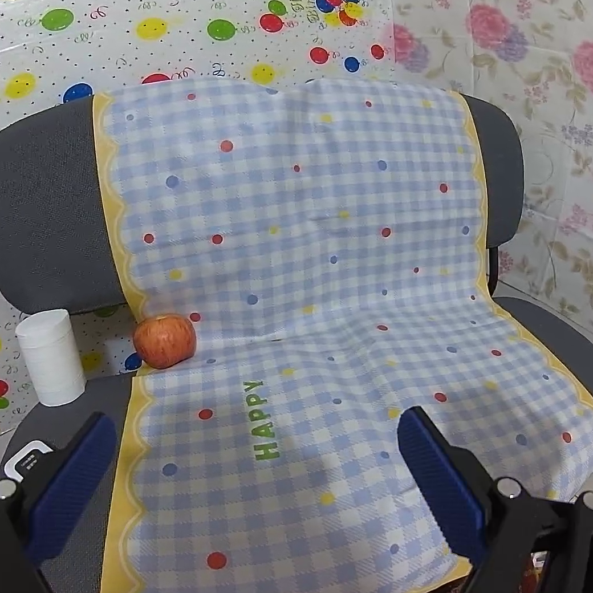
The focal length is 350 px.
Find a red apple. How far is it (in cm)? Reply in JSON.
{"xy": [165, 342], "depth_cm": 42.6}
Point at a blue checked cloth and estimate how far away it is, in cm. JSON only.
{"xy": [315, 288], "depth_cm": 49.8}
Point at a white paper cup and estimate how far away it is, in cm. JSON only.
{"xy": [51, 356], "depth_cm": 36.2}
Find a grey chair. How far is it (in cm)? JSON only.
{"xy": [41, 202], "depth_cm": 35.6}
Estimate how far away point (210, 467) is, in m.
0.308
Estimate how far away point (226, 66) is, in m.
0.485
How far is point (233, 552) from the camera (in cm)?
23.3
